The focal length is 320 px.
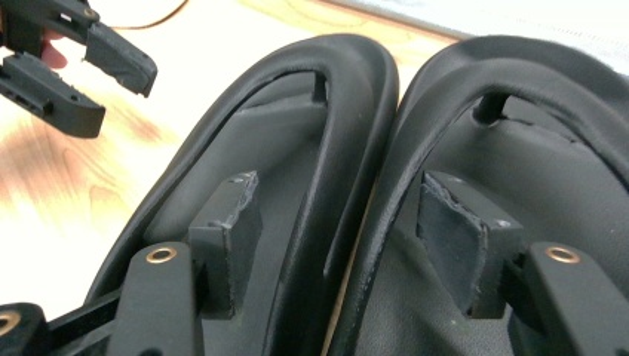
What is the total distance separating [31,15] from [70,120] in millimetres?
77

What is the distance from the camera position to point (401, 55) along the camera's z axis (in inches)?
8.67

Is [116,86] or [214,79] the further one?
[116,86]

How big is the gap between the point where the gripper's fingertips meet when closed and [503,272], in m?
0.055

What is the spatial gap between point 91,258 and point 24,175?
4.51 inches

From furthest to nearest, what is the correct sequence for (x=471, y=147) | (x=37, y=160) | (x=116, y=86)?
(x=116, y=86)
(x=37, y=160)
(x=471, y=147)

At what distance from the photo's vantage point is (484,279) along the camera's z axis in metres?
0.071

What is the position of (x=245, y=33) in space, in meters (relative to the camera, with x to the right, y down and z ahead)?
(-0.059, -0.125, 0.279)

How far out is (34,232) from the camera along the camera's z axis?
0.206 meters

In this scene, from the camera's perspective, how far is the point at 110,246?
187 mm

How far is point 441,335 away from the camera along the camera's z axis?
0.102m

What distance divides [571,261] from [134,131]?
10.26 inches

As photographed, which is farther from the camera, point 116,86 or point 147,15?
point 147,15

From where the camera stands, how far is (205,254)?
0.070m

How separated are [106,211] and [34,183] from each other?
0.264ft

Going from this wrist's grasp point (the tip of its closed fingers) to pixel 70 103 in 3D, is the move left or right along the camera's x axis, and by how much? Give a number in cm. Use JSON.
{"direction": "left", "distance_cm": 11.5}

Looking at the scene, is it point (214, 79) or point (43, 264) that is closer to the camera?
point (43, 264)

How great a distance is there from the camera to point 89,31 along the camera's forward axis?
0.170 metres

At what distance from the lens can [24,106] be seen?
144mm

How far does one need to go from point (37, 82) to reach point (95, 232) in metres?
0.096

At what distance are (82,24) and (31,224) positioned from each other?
133mm

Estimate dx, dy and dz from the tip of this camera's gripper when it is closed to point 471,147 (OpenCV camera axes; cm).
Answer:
(7.2, -2.2, 5.3)

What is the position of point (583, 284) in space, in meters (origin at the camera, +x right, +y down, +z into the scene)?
(0.048, 0.019, 0.057)

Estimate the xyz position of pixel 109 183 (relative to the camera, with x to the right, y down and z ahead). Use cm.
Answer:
(-13.8, 0.4, 21.6)

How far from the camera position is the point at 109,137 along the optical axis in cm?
24.3

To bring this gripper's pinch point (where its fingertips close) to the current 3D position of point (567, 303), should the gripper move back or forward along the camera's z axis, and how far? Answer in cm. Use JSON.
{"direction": "back", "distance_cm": 5.9}

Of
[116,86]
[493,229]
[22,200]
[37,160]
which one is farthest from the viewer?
[116,86]
